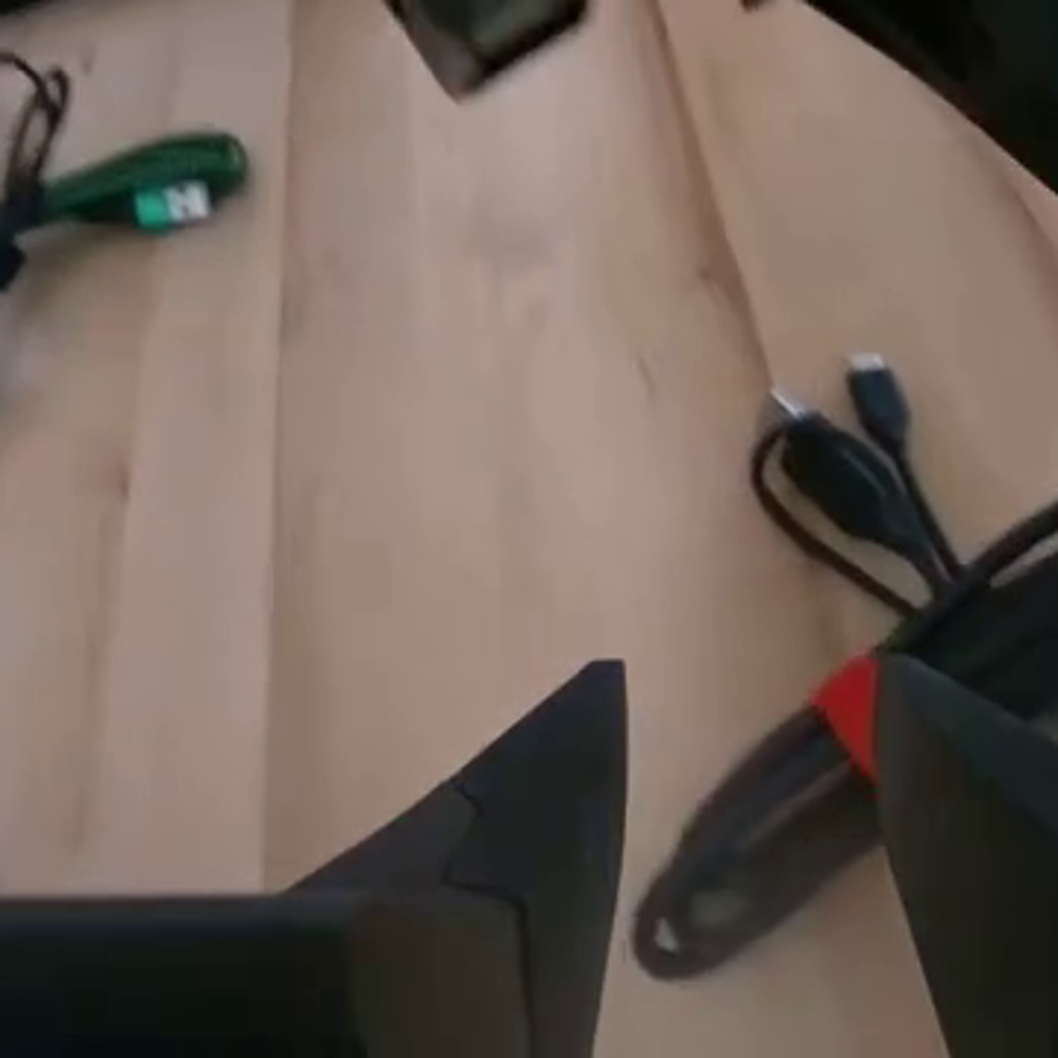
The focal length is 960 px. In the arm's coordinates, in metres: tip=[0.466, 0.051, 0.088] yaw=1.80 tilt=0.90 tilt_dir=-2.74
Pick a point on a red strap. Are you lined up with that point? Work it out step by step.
Red strap: at (844, 695)
Going straight down, the gripper lands at: (810, 832)
Gap right in the image ≈ 0.008 m
Gap up in the image ≈ 0.023 m
Image right, in the arm's axes = (cos(yaw), sin(yaw)) = (cos(1.80), sin(1.80)) = (-0.227, 0.974)
Image up, in the arm's axes = (-sin(yaw), cos(yaw)) = (-0.974, -0.227)
Move = gap right × image right + gap up × image up = 0.008 × (-0.227, 0.974) + 0.023 × (-0.974, -0.227) = (-0.024, 0.003) m
Goal = tip + move = (0.466, 0.051) + (-0.024, 0.003) = (0.442, 0.054) m
Distance to move = √((-0.024)² + 0.003²) = 0.024 m
Lined up (within 0.02 m)? 0.024 ≥ 0.02, so no
